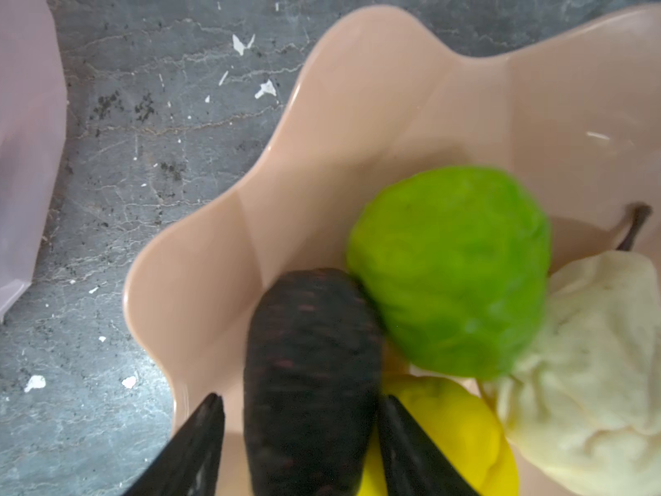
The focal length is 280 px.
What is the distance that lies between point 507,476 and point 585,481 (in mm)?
25

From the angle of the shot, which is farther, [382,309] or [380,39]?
[382,309]

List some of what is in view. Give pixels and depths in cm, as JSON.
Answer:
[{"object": "lemon", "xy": [446, 424], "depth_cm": 10.3}, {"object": "peach plate", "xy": [351, 108], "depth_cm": 9.6}, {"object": "green fruit", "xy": [450, 275], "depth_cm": 9.6}]

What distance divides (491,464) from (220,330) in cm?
10.9

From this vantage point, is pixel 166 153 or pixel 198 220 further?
pixel 166 153

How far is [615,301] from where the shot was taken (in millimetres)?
115

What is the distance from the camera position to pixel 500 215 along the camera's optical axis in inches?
3.89

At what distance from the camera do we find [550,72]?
10.7 centimetres

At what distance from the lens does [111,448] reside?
0.489ft

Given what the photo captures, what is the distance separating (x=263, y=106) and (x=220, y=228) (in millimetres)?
80

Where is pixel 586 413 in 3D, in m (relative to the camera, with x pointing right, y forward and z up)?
(0.088, 0.106, -0.054)

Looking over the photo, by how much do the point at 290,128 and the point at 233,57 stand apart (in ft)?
0.267

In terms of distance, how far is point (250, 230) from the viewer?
0.346 feet

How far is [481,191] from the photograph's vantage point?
101mm

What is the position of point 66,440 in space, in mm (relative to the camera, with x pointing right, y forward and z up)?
(-153, 145, -105)

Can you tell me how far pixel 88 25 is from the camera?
12.8 centimetres

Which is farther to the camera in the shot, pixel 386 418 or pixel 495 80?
pixel 495 80

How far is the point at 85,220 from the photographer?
0.447 feet
